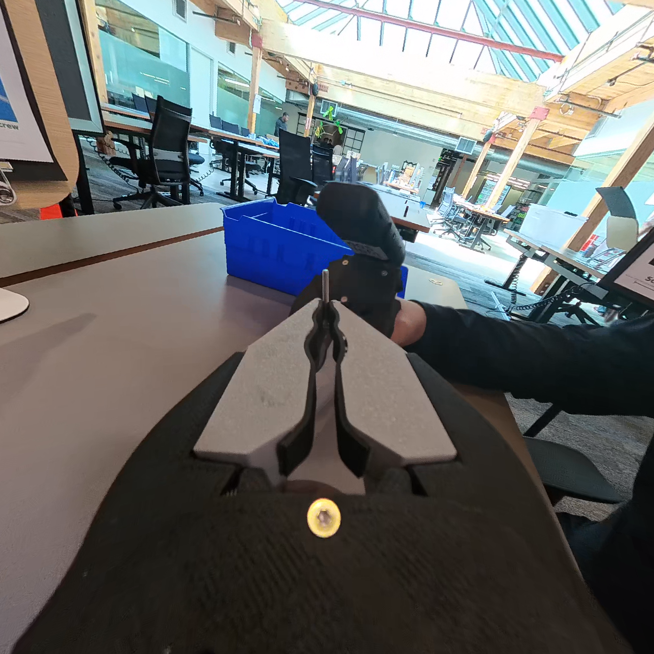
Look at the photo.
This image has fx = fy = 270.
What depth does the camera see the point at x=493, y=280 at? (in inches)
~152 inches
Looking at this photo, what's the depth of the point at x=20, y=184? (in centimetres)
~22 centimetres
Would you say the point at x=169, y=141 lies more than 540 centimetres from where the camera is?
Nope
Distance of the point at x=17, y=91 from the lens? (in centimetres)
~21 centimetres
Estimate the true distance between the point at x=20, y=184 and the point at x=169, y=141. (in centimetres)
~296 centimetres
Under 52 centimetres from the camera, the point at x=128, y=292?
Yep
